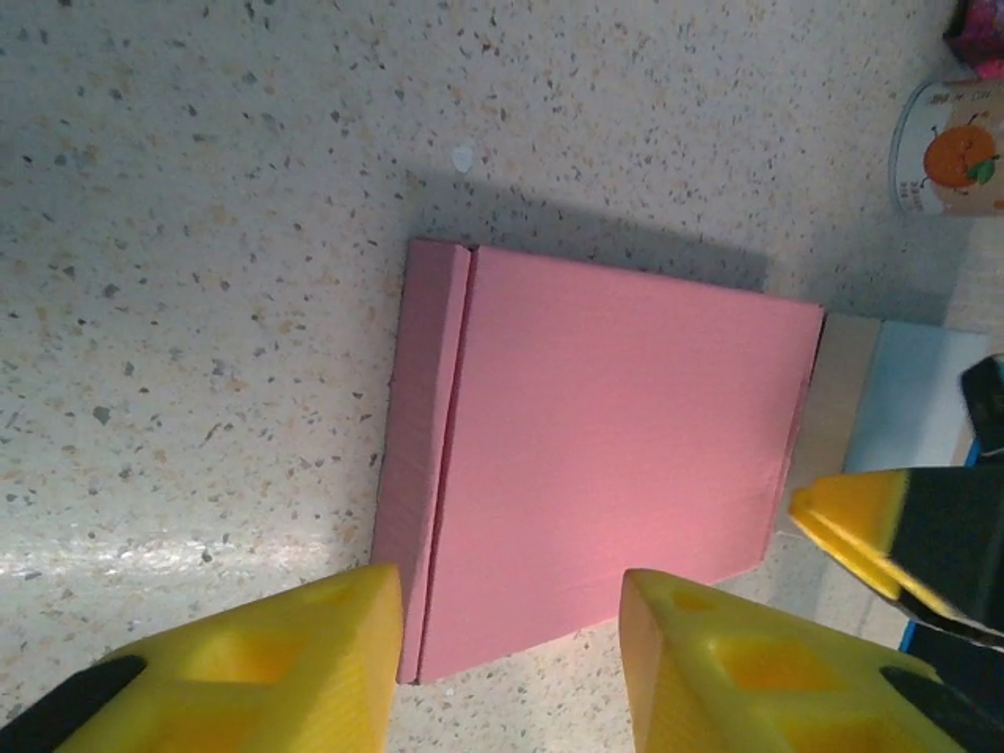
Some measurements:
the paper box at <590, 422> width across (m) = 0.13
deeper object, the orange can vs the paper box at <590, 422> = orange can
